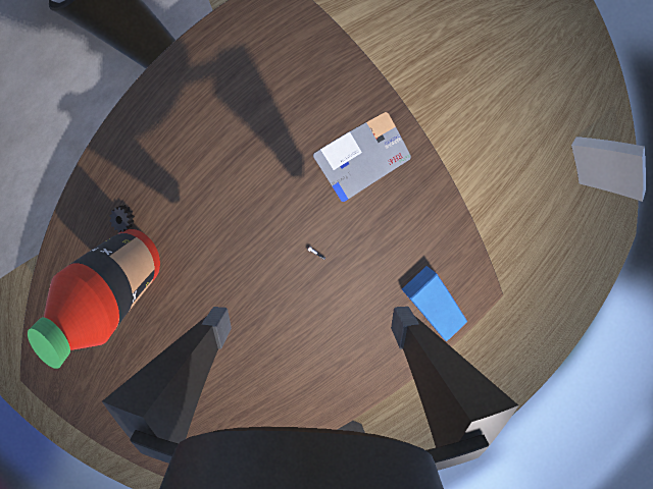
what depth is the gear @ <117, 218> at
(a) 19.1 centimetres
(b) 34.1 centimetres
(a) 19.1 centimetres
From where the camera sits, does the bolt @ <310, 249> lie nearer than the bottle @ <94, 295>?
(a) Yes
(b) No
(b) No
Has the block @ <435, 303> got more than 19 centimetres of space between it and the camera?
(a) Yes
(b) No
(a) Yes
